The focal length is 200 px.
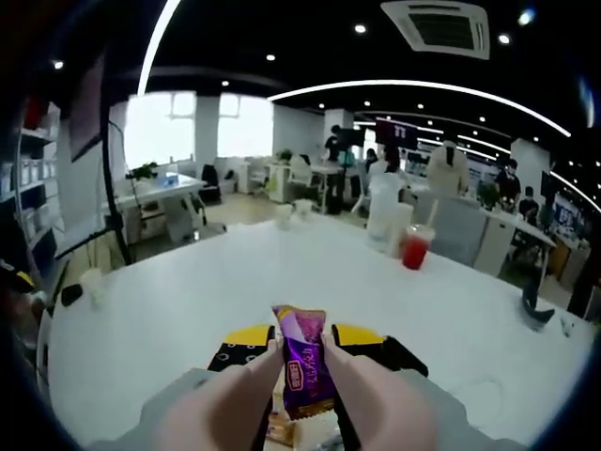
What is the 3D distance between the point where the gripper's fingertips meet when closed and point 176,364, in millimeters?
298

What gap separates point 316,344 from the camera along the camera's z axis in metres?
0.100

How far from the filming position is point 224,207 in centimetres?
362.7

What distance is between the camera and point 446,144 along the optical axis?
142.4 cm

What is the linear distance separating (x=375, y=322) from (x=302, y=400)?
13.23 inches

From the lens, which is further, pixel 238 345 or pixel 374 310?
pixel 374 310

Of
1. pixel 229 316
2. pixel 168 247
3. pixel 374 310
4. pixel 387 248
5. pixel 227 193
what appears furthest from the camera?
pixel 227 193

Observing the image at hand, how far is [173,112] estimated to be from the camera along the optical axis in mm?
3129

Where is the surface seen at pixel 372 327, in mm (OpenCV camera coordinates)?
(136, 188, 347)

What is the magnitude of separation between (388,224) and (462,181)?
5.296ft

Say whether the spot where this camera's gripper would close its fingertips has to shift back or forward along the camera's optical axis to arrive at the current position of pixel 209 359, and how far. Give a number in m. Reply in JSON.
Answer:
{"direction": "forward", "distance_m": 0.127}

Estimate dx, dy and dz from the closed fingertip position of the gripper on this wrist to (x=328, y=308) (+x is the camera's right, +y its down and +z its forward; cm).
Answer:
(4.0, 10.6, 27.0)

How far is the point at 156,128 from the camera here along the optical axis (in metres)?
2.992

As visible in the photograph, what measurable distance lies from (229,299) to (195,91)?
5.063m

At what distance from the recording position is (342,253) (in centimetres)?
63.0

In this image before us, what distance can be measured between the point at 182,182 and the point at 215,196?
1.514 ft

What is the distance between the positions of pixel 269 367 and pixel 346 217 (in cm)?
335.1

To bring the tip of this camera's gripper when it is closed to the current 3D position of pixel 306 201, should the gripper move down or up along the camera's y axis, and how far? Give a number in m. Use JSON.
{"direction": "up", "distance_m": 0.195}

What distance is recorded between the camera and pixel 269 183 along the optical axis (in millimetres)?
3996

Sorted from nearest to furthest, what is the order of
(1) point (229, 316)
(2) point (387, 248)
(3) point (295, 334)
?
1. (3) point (295, 334)
2. (1) point (229, 316)
3. (2) point (387, 248)

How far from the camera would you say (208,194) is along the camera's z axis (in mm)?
2003

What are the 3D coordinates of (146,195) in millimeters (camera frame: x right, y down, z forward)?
(-1484, -346, 1405)

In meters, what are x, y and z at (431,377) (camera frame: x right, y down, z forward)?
(0.218, 0.248, 0.218)

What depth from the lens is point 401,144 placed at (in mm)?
2221

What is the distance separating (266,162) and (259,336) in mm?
4626

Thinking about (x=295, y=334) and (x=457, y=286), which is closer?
(x=295, y=334)

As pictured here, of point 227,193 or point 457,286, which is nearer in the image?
point 457,286
